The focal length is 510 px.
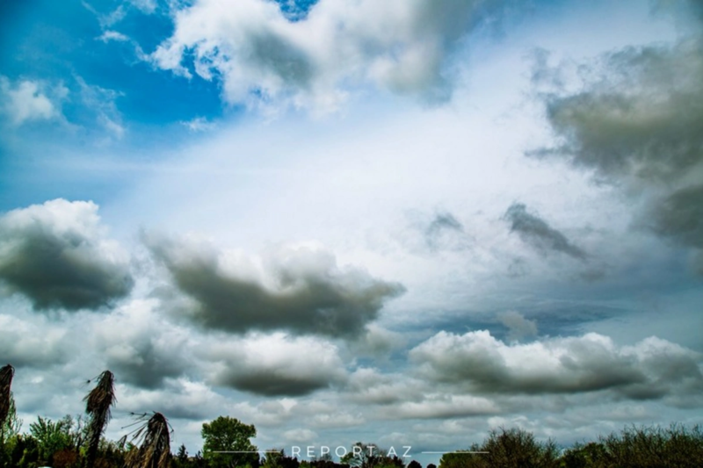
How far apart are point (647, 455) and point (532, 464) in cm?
928

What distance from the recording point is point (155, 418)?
8.16 meters

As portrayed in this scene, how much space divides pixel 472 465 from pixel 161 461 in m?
50.3

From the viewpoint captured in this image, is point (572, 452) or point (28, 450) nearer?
point (28, 450)

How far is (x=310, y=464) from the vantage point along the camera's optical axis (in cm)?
5281

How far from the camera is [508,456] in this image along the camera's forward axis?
46844mm

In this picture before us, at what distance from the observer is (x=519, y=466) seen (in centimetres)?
4575

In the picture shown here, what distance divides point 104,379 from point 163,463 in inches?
630

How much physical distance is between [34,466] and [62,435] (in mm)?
10523

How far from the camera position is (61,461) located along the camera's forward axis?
30484mm

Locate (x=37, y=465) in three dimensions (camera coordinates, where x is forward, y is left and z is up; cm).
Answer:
(3017, 1857, -1371)

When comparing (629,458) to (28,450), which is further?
(629,458)

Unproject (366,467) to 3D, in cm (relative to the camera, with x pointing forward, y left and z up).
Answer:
(5803, -175, -2658)

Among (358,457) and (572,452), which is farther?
(358,457)

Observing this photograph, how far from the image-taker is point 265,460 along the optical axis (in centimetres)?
5066

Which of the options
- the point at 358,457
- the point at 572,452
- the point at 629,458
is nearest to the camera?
the point at 629,458

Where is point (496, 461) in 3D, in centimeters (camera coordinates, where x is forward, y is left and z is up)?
(4766, -1350, -2125)

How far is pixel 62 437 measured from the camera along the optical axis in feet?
127

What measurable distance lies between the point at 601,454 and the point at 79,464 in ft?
134

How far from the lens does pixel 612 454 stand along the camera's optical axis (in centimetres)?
4406

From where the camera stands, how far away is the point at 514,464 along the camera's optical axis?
151ft

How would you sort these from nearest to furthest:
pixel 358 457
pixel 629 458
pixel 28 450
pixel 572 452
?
pixel 28 450
pixel 629 458
pixel 572 452
pixel 358 457

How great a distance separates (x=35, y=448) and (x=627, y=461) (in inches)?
1733
